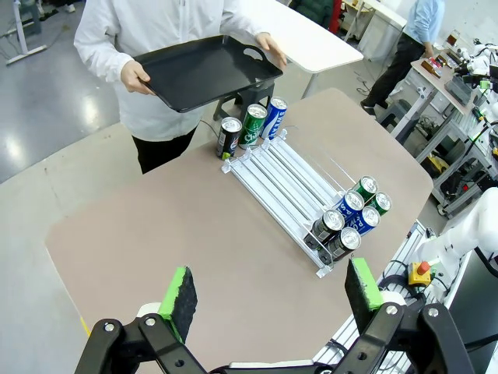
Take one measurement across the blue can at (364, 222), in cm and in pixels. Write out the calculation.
Physical size: about 5.1 cm
Edge pixels: (357, 212), (371, 230)
Size in the image = sqrt((371 - 357)^2 + (230 - 212)^2) = 23 px
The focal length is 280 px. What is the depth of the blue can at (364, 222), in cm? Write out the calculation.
Depth = focal length * physical size / size in the image = 280 * 5.1 / 23 = 62.1 cm
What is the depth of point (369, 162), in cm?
91.0
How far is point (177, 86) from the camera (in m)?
0.67
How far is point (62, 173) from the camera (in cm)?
154.2
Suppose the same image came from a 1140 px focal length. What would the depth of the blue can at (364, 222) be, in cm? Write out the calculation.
Depth = focal length * physical size / size in the image = 1140 * 5.1 / 23 = 252.8 cm
